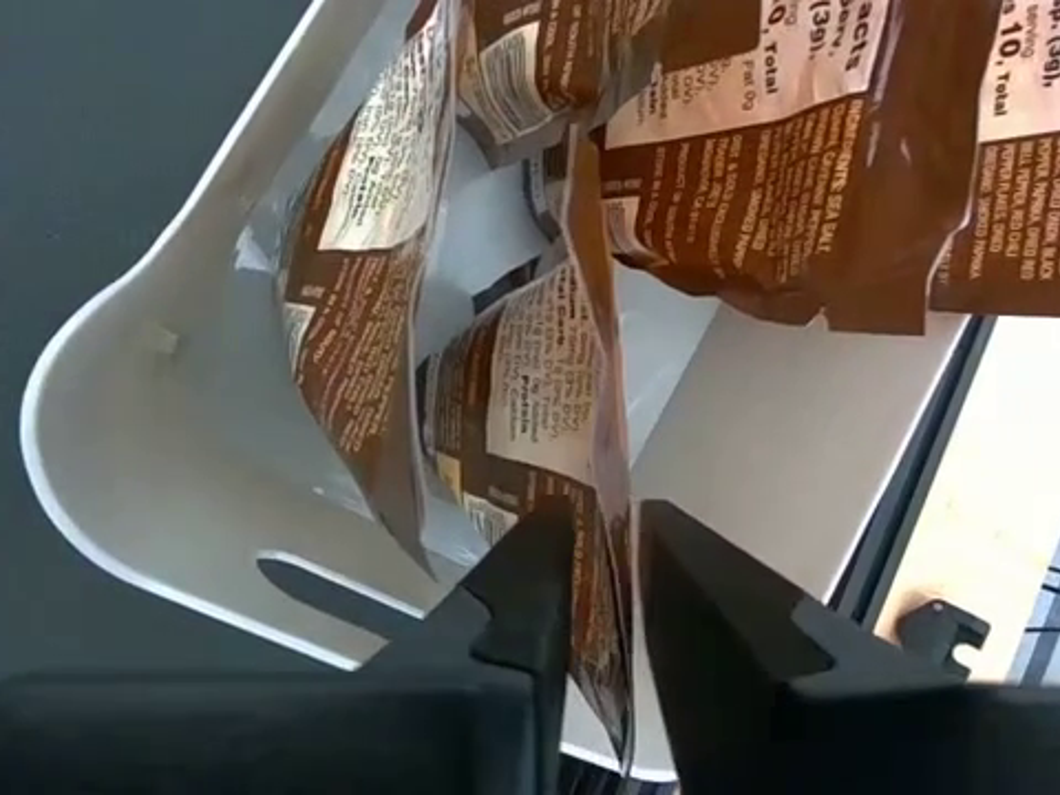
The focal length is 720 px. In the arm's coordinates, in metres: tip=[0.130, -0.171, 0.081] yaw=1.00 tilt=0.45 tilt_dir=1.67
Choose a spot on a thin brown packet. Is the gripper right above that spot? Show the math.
Thin brown packet: pixel (555, 54)
Where the gripper would land: (460, 440)
Gap right in the picture ≈ 0.000 m
Gap up in the picture ≈ 0.076 m
Picture right, in the arm's axes = (cos(yaw), sin(yaw)) = (cos(1.00), sin(1.00)) = (0.540, 0.841)
Picture up, in the arm's axes = (-sin(yaw), cos(yaw)) = (-0.841, 0.540)
Move = gap right * picture right + gap up * picture up = 0.000 * (0.540, 0.841) + 0.076 * (-0.841, 0.540) = (-0.064, 0.041) m
Target = tip + move = (0.130, -0.171) + (-0.064, 0.041) = (0.066, -0.130) m
Distance to move = sqrt((-0.064)^2 + 0.041^2) = 0.076 m
Lined up (within 0.02 m)? 0.076 >= 0.02, so no
